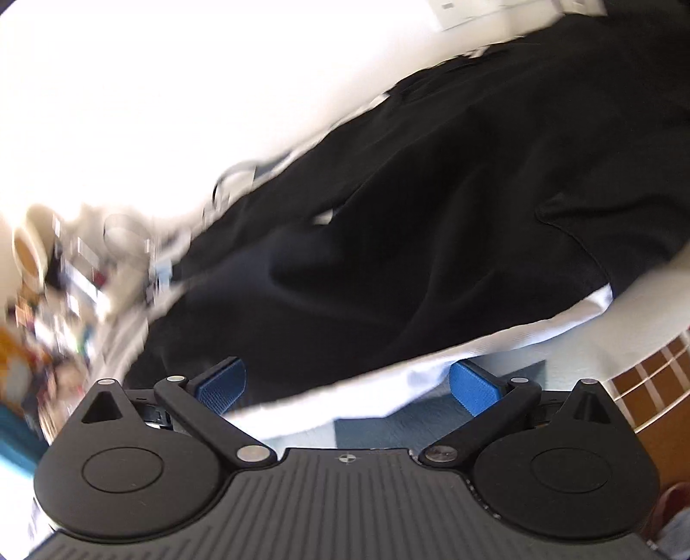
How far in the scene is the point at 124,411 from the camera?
2.61 inches

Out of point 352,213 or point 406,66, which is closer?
point 352,213

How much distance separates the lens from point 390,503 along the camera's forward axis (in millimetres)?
46

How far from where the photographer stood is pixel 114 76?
0.413 meters

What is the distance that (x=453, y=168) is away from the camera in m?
0.214

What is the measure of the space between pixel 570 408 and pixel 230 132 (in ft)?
2.190

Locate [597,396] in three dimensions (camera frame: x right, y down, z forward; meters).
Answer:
(0.076, 0.034, 0.071)

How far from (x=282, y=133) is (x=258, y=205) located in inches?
9.86

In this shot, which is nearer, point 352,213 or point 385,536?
point 385,536

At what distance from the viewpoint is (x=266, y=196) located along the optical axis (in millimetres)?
419

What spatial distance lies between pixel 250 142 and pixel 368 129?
0.309 meters

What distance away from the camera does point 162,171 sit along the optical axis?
59.2cm

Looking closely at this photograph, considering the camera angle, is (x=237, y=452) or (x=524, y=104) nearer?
(x=237, y=452)

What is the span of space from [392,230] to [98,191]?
2.543 feet

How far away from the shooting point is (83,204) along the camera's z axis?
59.8 cm

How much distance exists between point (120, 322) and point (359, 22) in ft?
2.459

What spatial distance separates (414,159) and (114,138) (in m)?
0.676

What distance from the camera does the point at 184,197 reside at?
648 mm

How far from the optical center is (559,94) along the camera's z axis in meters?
0.190

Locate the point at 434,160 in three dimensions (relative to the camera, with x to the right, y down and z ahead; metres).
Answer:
(0.063, -0.089, 0.214)

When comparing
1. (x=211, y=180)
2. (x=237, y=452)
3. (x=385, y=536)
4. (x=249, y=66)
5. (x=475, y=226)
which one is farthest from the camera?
(x=211, y=180)

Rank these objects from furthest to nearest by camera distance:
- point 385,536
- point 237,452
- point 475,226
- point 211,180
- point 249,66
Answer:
point 211,180
point 249,66
point 475,226
point 237,452
point 385,536

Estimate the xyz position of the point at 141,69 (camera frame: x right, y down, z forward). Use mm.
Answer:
(-403, -420, 420)
